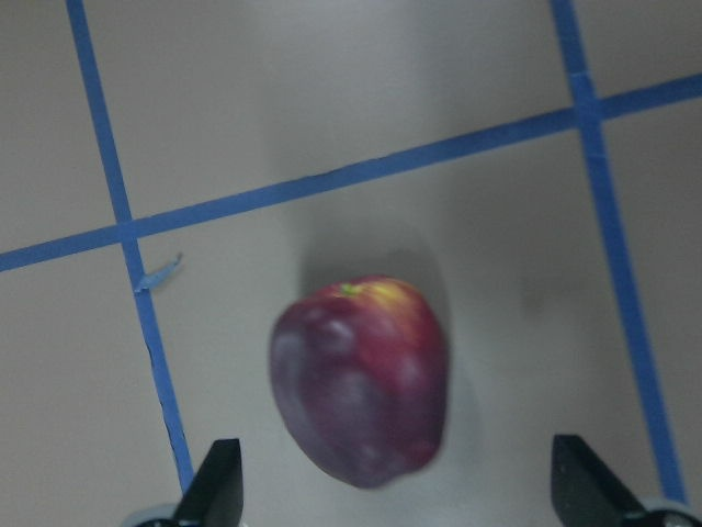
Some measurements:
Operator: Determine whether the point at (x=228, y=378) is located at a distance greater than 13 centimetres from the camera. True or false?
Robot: true
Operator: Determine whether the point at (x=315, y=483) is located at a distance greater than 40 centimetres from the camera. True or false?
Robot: false
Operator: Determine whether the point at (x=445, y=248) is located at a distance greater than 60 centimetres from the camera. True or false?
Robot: false
